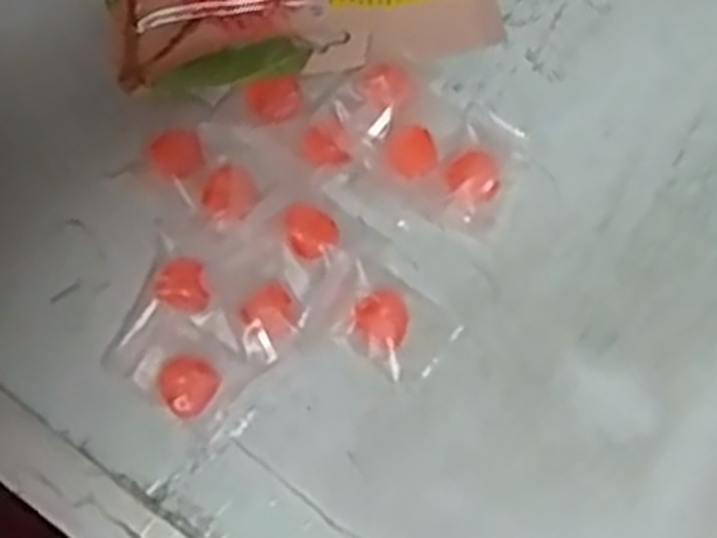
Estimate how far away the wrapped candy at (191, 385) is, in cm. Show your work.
Edge pixels: (130, 320), (229, 422)
Physical span ≈ 5.2 cm
Span in the image = √((229 - 130)² + (422 - 320)²) = 142 px
Focal length ≈ 1000 px
Distance from the camera = focal length × physical span / span in the image = 1000 × 5.2 / 142 = 36.6 cm
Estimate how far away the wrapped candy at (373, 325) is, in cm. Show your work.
Edge pixels: (323, 286), (438, 359)
Physical span ≈ 5.2 cm
Span in the image = √((438 - 323)² + (359 - 286)²) = 136 px
Distance from the camera = focal length × physical span / span in the image = 1000 × 5.2 / 136 = 38.2 cm
